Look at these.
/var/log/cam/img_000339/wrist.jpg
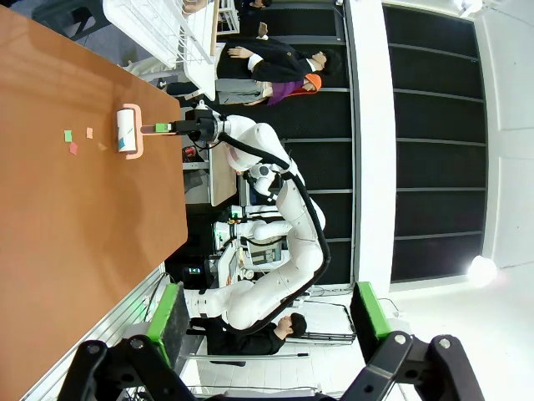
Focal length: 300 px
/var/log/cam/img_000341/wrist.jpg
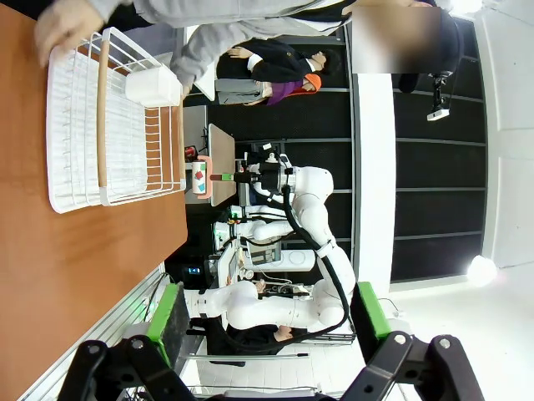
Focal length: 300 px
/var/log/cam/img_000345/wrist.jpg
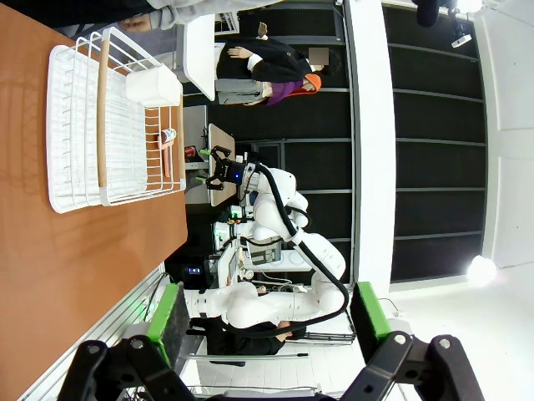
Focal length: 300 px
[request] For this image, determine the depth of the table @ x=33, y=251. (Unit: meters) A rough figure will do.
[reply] 0.4
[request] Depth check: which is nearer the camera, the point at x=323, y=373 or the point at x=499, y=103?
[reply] point at x=323, y=373
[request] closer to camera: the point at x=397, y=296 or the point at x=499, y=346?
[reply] point at x=499, y=346
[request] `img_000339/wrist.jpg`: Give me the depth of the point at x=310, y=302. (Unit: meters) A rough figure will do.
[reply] 3.6
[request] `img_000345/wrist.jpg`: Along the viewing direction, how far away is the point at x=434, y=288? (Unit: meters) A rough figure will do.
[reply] 3.5
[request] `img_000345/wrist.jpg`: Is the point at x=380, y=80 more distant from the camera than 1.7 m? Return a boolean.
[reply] true
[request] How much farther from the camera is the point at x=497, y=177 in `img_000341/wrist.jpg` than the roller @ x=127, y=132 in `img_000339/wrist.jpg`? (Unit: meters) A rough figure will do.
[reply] 2.5
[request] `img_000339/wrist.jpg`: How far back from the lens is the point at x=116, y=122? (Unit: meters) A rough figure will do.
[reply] 0.7
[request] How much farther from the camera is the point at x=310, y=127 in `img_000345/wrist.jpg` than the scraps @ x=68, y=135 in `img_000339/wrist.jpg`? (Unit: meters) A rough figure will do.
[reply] 3.1
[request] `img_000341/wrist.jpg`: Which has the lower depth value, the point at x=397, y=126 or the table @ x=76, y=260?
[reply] table @ x=76, y=260
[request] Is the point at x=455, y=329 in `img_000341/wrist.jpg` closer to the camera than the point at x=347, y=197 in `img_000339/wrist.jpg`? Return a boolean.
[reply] true
